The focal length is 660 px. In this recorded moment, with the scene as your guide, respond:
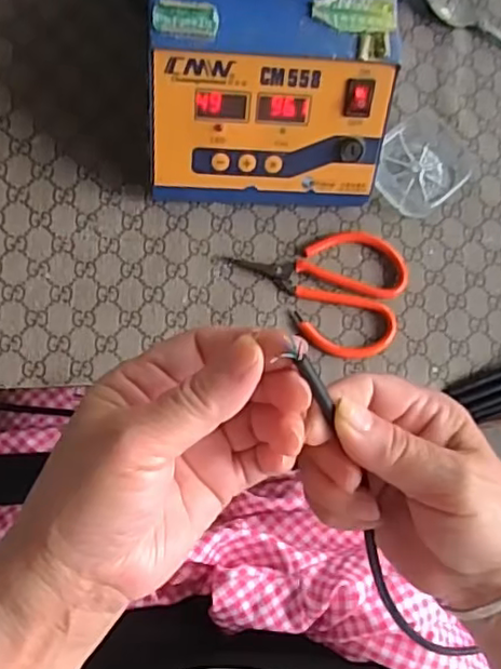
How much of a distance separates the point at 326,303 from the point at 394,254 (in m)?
0.054

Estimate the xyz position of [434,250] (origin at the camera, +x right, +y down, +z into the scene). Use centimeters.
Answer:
(11.9, -5.4, 43.5)

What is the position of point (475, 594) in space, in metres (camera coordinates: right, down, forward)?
(0.091, 0.106, 0.262)

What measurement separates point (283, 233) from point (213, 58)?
113 millimetres

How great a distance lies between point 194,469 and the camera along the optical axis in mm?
254

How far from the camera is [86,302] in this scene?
1.316 ft

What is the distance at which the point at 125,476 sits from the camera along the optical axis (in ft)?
0.697

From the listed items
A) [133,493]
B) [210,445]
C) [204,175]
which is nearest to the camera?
[133,493]

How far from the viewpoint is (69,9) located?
0.434 m

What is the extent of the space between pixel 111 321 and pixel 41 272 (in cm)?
5.1

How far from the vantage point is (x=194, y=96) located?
36.7cm

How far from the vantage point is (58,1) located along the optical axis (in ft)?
1.423

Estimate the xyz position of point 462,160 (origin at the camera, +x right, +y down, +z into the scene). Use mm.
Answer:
(140, -114, 446)

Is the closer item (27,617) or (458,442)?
(27,617)

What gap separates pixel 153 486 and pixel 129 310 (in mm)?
199

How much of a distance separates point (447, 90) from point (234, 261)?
0.611 ft

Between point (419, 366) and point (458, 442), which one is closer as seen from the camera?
point (458, 442)

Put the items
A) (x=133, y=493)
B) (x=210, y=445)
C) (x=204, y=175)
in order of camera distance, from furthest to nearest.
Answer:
(x=204, y=175)
(x=210, y=445)
(x=133, y=493)

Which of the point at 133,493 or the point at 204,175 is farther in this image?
the point at 204,175

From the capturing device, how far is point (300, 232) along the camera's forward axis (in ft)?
1.404

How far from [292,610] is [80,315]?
0.223 metres

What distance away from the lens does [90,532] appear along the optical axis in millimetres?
213

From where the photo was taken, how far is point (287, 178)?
15.75 inches
